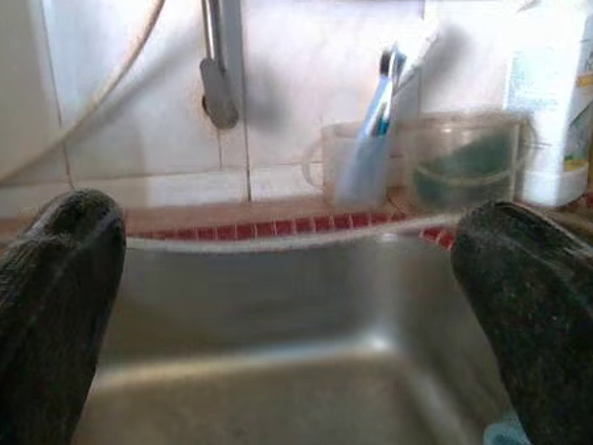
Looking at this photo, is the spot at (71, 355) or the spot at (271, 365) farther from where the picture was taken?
the spot at (271, 365)
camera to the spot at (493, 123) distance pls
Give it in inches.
roughly 20.1 in
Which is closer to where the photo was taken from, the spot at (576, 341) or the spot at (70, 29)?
the spot at (576, 341)
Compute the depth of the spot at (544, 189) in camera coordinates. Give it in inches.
roughly 21.3 in
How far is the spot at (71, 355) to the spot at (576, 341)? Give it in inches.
roughly 2.7 in
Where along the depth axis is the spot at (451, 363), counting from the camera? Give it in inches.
roughly 19.2 in
